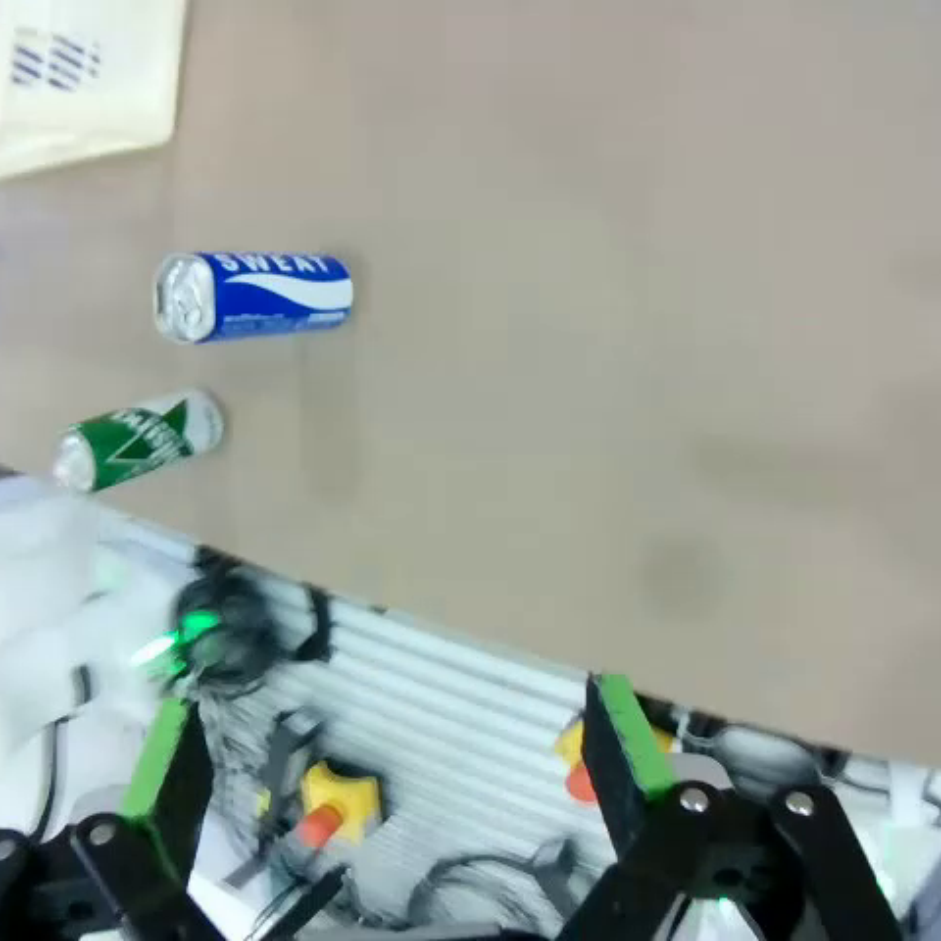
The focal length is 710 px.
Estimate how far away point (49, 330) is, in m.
0.65
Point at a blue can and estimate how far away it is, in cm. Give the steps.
Location: (253, 295)
Opposite edges: (253, 251), (253, 336)
Apparent span = 336 − 251 = 85 px
Actual span ≈ 5.0 cm
Distance = focal length × actual span / apparent span = 710 × 5.0 / 85 = 41.8 cm
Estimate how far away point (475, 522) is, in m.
0.46
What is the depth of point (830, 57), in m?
0.28
